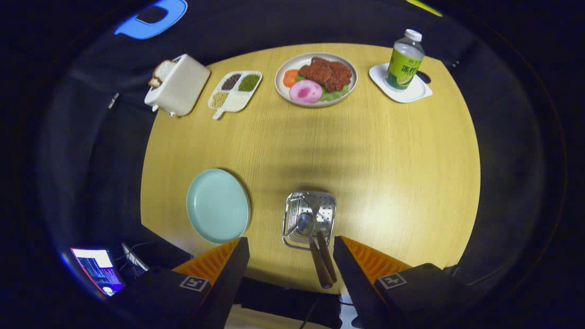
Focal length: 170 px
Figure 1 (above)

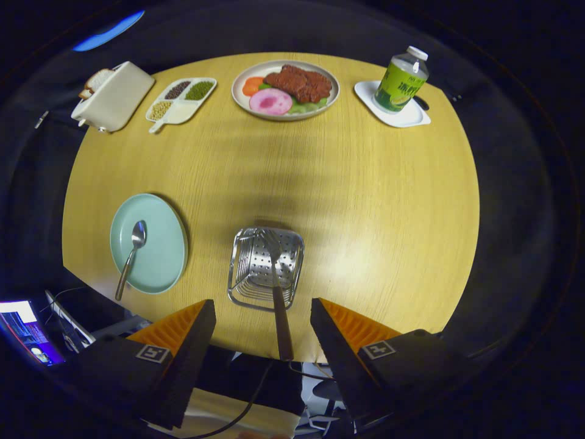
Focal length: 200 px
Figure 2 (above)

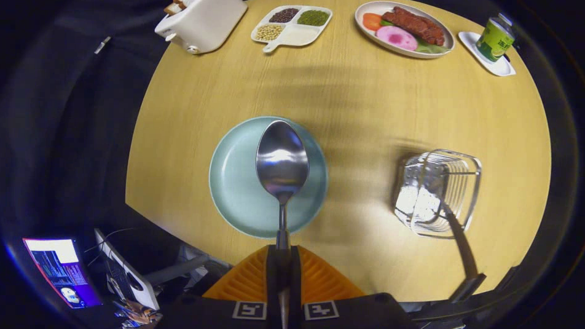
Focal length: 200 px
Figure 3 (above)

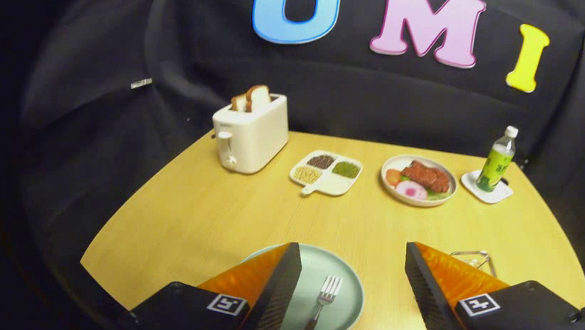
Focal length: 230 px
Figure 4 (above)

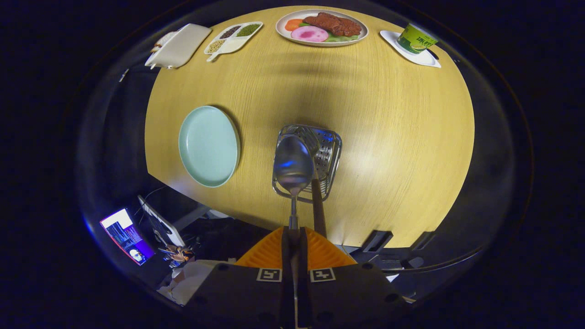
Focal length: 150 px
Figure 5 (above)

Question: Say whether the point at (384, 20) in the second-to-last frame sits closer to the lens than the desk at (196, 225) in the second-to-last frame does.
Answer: no

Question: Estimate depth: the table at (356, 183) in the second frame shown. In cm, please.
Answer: The table at (356, 183) in the second frame shown sits about 29.7cm away.

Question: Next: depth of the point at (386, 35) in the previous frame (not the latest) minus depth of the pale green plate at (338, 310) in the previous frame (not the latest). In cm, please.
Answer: The point at (386, 35) in the previous frame (not the latest) sits 29.2cm further back.

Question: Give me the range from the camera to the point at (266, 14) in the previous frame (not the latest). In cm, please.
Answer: About 61.0cm from the camera.

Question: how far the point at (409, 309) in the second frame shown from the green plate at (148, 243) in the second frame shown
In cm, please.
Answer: About 50.7cm, straight-line.

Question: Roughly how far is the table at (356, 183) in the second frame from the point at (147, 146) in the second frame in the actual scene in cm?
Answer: Roughly 42.7cm in a straight line.

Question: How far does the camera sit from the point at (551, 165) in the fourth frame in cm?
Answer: Estimated at 51.3cm.

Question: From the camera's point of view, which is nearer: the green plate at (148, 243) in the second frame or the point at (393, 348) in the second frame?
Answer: Looks like the point at (393, 348) in the second frame.

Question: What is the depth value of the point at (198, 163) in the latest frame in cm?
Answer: Roughly 33.3cm from the viewpoint.

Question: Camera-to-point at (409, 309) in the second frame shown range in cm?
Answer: Approximately 27.8cm.

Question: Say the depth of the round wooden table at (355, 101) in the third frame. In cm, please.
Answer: 29.3cm from the camera.

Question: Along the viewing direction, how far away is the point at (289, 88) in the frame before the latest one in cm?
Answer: It's about 76.4cm away.

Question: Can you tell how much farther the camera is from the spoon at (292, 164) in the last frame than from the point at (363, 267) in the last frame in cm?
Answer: That's about 7.2cm.

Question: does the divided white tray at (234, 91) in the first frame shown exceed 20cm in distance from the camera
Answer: yes

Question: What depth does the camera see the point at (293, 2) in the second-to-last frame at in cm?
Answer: Close to 56.8cm.

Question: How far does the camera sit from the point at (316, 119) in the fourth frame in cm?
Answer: About 81.0cm.

